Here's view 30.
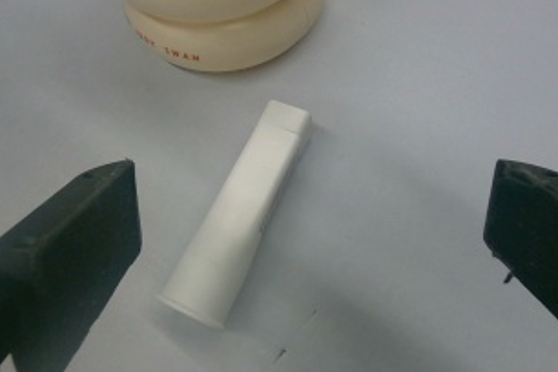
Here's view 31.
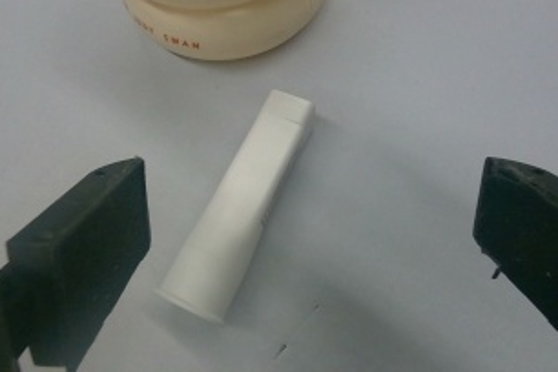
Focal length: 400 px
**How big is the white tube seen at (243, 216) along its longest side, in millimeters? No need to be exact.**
86 millimetres

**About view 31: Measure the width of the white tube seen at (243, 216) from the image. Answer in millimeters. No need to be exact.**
21 millimetres

